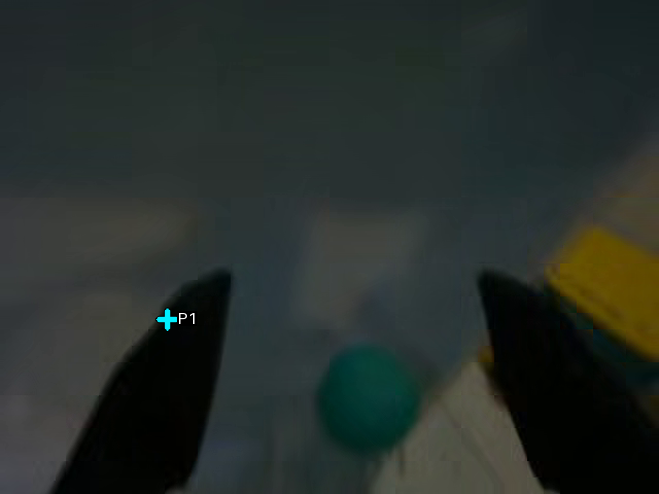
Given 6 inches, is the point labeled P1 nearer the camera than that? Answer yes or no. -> Yes
